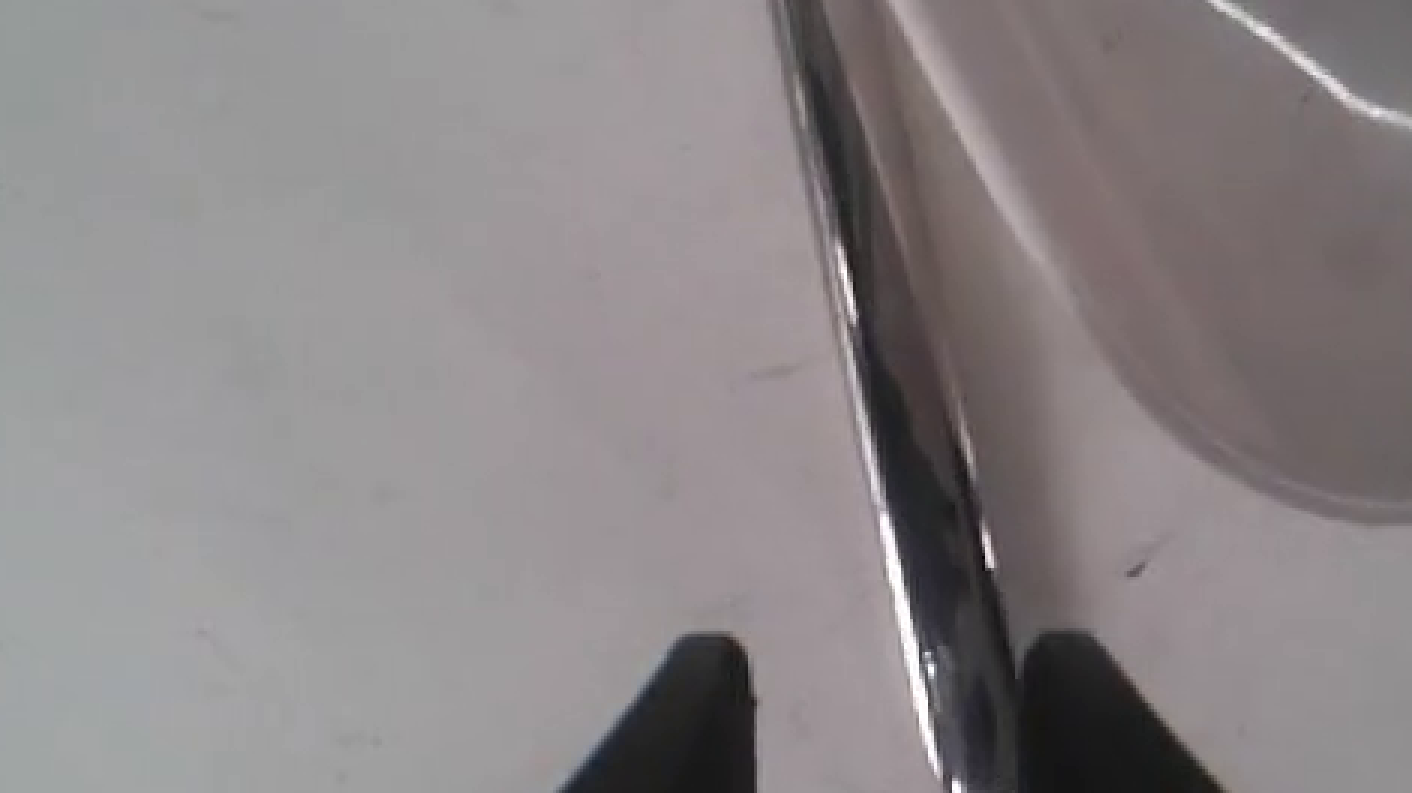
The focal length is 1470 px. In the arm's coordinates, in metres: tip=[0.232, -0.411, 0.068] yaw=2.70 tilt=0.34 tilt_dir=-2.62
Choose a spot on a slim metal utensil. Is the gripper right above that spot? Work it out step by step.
Slim metal utensil: pixel (887, 385)
Where the gripper would land: (822, 637)
Error right in the picture ~ 0.007 m
Error up in the picture ~ 0.025 m
Picture right, in the arm's axes = (cos(yaw), sin(yaw)) = (cos(2.70), sin(2.70)) = (-0.904, 0.427)
Picture up, in the arm's axes = (-sin(yaw), cos(yaw)) = (-0.427, -0.904)
Move = error right * picture right + error up * picture up = 0.007 * (-0.904, 0.427) + 0.025 * (-0.427, -0.904) = (-0.017, -0.020) m
Goal = tip + move = (0.232, -0.411) + (-0.017, -0.020) = (0.215, -0.431) m
Distance to move = sqrt((-0.017)**2 + (-0.020)**2) = 0.026 m
Lined up (within 0.02 m)? 0.026 >= 0.02, so no
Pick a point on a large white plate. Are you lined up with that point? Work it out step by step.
Large white plate: pixel (1353, 88)
Where the gripper would land: (822, 637)
Error right in the picture ~ 0.054 m
Error up in the picture ~ 0.055 m
Picture right, in the arm's axes = (cos(yaw), sin(yaw)) = (cos(2.70), sin(2.70)) = (-0.904, 0.427)
Picture up, in the arm's axes = (-sin(yaw), cos(yaw)) = (-0.427, -0.904)
Move = error right * picture right + error up * picture up = 0.054 * (-0.904, 0.427) + 0.055 * (-0.427, -0.904) = (-0.072, -0.027) m
Goal = tip + move = (0.232, -0.411) + (-0.072, -0.027) = (0.160, -0.438) m
Distance to move = sqrt((-0.072)**2 + (-0.027)**2) = 0.077 m
Lined up (within 0.02 m)? 0.077 >= 0.02, so no
